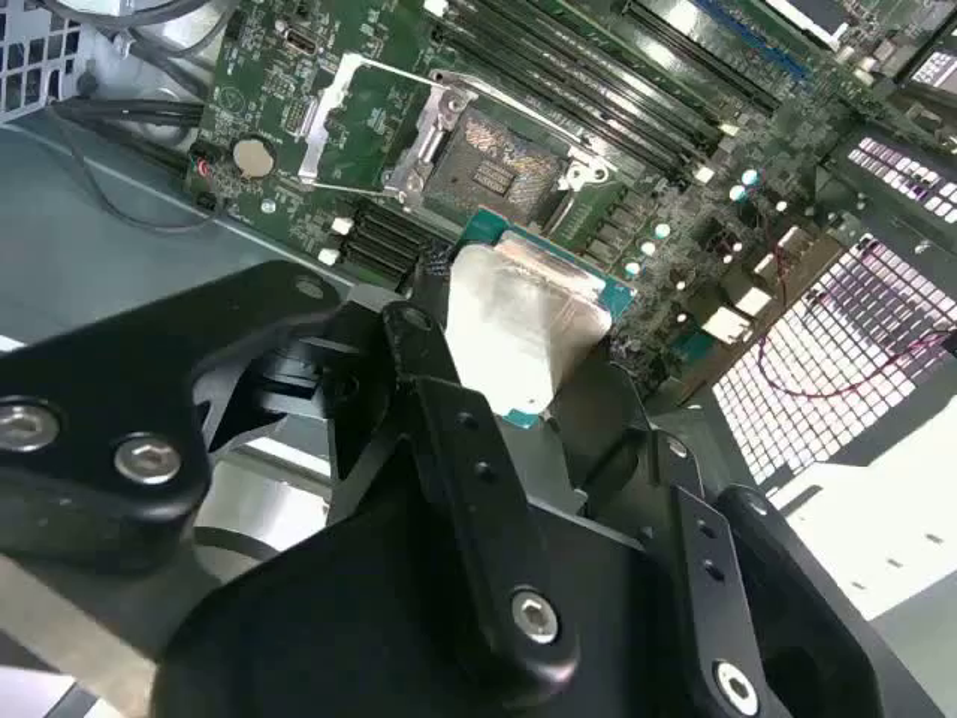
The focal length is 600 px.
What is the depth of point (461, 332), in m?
0.15
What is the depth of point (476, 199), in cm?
31.3
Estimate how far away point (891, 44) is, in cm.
25.4
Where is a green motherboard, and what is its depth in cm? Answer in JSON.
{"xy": [655, 135], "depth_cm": 29.4}
